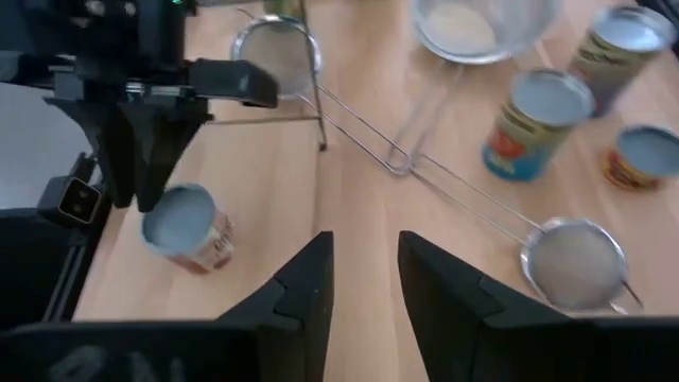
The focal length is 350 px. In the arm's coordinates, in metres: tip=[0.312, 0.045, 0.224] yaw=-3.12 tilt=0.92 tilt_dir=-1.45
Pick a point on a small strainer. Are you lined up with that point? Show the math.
Small strainer: pixel (573, 261)
Spot straight below the gripper: (384, 347)
Gap right in the picture ≈ 0.169 m
Gap up in the picture ≈ 0.061 m
Picture right, in the arm's axes = (cos(yaw), sin(yaw)) = (cos(-3.12), sin(-3.12)) = (-1.000, -0.022)
Picture up, in the arm's axes = (-sin(yaw), cos(yaw)) = (0.022, -1.000)
Move = gap right · picture right + gap up · picture up = 0.169 · (-1.000, -0.022) + 0.061 · (0.022, -1.000) = (-0.168, -0.065) m
Target = tip + move = (0.312, 0.045) + (-0.168, -0.065) = (0.144, -0.020) m
Distance to move = √((-0.168)² + (-0.065)²) = 0.180 m
Lined up (within 0.02 m)? 0.180 ≥ 0.02, so no
